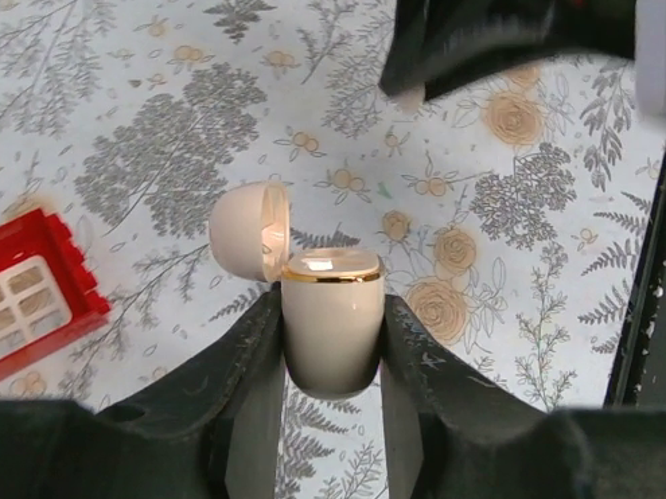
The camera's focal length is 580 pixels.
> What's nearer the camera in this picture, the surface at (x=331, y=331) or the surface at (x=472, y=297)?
the surface at (x=331, y=331)
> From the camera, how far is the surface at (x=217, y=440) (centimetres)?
around 7 centimeters
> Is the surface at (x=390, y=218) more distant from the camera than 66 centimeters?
nope
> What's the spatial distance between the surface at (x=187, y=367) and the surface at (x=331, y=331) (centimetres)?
around 3 centimeters
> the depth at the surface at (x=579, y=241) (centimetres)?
around 37 centimeters
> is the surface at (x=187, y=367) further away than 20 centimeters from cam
nope
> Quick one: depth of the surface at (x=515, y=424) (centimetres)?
around 7 centimeters
